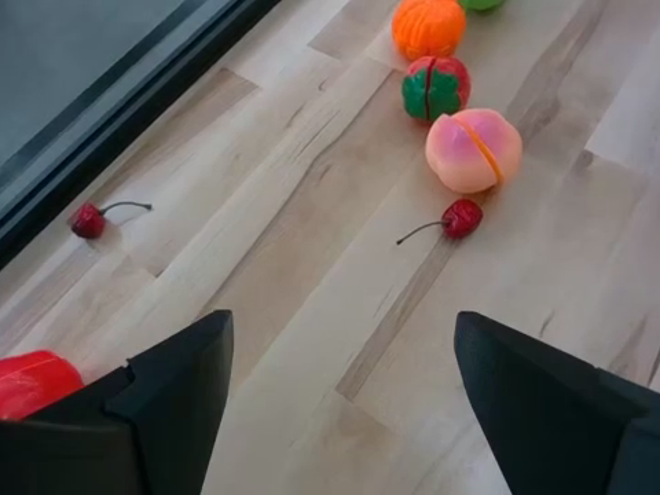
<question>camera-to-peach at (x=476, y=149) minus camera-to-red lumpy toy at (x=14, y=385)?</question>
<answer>1.8 inches</answer>
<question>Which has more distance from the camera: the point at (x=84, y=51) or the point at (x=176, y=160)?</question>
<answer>The point at (x=84, y=51)</answer>
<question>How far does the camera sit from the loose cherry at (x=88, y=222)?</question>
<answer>11.4 inches</answer>
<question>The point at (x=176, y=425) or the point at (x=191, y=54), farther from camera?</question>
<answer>The point at (x=191, y=54)</answer>
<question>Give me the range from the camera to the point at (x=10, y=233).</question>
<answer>11.3 inches</answer>
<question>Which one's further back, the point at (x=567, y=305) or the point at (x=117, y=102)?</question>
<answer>The point at (x=117, y=102)</answer>
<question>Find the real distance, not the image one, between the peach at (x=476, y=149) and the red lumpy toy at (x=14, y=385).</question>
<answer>11.0 inches</answer>
